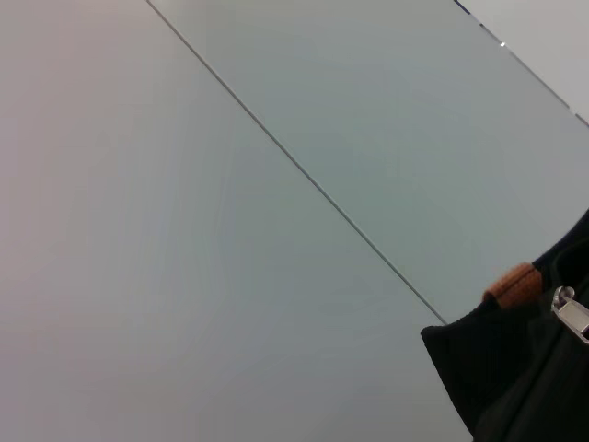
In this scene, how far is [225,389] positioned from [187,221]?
0.152 metres

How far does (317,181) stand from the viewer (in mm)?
568

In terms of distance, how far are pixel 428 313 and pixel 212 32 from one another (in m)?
0.379

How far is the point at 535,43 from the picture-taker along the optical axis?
0.763 meters

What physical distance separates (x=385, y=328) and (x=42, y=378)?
285mm

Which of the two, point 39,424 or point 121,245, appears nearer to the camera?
point 39,424

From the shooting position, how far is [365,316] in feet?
1.675

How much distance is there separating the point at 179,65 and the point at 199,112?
0.204 ft

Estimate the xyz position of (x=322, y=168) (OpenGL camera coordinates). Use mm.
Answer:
(35, 57, -578)

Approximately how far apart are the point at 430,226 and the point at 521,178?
0.514 ft

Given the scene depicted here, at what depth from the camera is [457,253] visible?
576 millimetres

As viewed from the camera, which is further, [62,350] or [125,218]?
[125,218]

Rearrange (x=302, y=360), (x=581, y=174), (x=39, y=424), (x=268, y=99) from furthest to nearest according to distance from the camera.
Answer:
(x=581, y=174)
(x=268, y=99)
(x=302, y=360)
(x=39, y=424)

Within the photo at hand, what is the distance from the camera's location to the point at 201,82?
0.585m

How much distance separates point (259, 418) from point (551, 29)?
0.629 m

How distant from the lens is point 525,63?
0.779 meters

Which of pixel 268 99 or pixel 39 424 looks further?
pixel 268 99

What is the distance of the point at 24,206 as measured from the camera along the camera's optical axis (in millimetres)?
468

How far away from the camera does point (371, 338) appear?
501 millimetres

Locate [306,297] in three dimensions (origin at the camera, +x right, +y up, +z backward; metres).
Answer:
(0.016, -0.067, -0.502)

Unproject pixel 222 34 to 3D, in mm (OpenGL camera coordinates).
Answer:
(-74, 211, -627)

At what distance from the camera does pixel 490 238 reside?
600 millimetres

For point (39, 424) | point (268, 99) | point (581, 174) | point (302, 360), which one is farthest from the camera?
point (581, 174)
